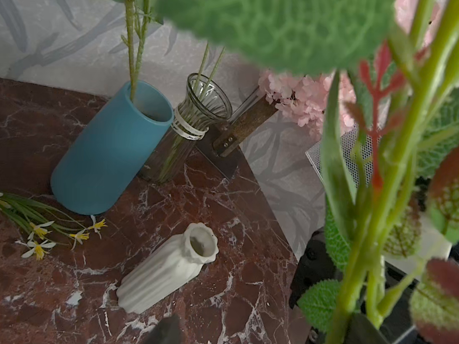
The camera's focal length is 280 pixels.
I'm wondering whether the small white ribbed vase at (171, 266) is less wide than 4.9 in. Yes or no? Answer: yes
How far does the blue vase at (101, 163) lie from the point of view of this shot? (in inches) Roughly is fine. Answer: 15 in
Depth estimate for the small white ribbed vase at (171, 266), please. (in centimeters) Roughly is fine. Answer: 36 cm
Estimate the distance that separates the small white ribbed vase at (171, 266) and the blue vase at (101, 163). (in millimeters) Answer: 165 mm
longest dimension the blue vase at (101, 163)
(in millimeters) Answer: 220 mm
